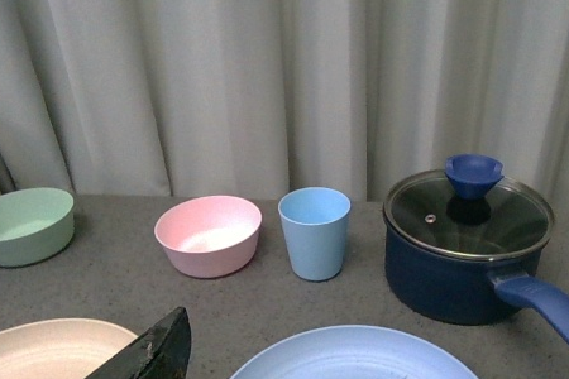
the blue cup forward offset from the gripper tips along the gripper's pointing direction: 0.36 meters
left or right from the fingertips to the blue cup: Left
